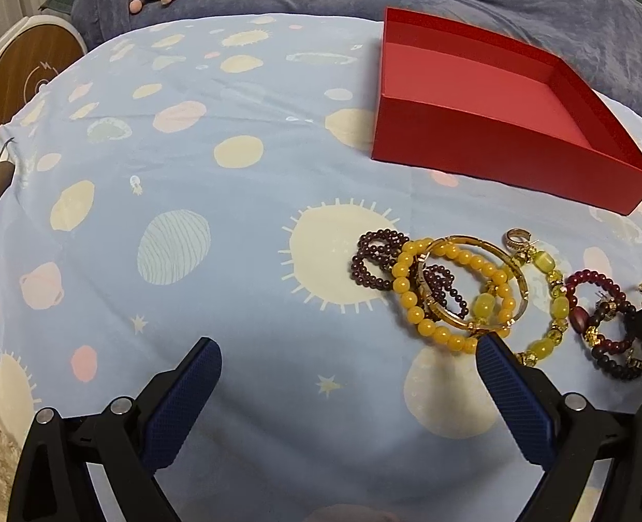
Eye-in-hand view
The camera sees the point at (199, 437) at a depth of 11.4 cm.
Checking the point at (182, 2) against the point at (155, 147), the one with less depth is the point at (155, 147).
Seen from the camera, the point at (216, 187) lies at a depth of 18.5 cm.
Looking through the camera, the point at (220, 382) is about 12.7 cm away.
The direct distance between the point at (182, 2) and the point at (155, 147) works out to 91.9 cm.
